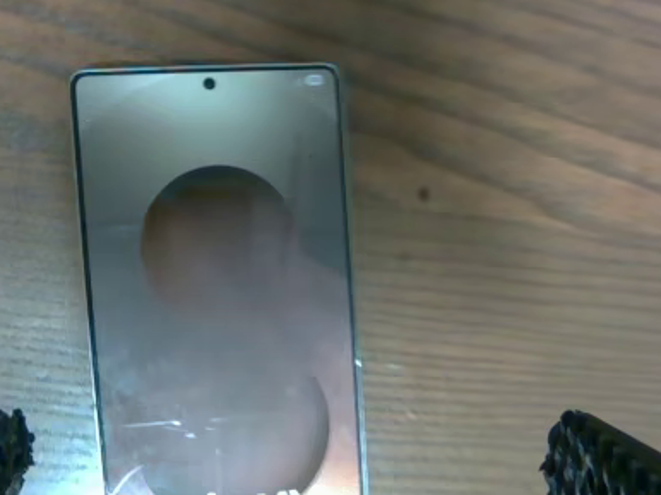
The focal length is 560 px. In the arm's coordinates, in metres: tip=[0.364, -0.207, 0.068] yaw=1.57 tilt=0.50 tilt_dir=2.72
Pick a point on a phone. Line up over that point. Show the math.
Phone: pixel (216, 281)
Going straight down, the gripper lands at: (233, 361)
Offset right in the image ≈ -0.005 m
Offset up in the image ≈ 0.024 m
Image right, in the arm's axes = (cos(yaw), sin(yaw)) = (cos(1.57), sin(1.57)) = (0.001, 1.000)
Image up, in the arm's axes = (-sin(yaw), cos(yaw)) = (-1.000, 0.001)
Move = offset right * image right + offset up * image up = -0.005 * (0.001, 1.000) + 0.024 * (-1.000, 0.001) = (-0.024, -0.005) m
New position = tip + move = (0.364, -0.207) + (-0.024, -0.005) = (0.340, -0.212) m
Length of the move = sqrt((-0.024)^2 + (-0.005)^2) = 0.025 m
Lined up to begin with (within 0.02 m)? 0.025 >= 0.02, so no
